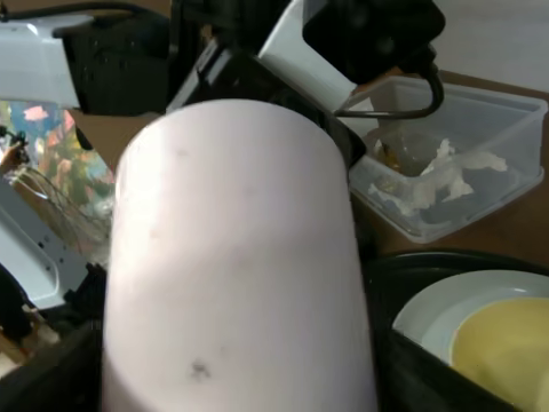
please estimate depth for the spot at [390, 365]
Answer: Depth: 8.6cm.
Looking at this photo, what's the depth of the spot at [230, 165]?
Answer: It's roughly 8.6cm from the lens.
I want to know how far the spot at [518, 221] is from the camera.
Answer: Roughly 47.2cm from the viewpoint.
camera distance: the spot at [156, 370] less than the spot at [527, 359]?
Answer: yes
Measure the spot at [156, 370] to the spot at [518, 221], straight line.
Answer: Around 51.0cm.
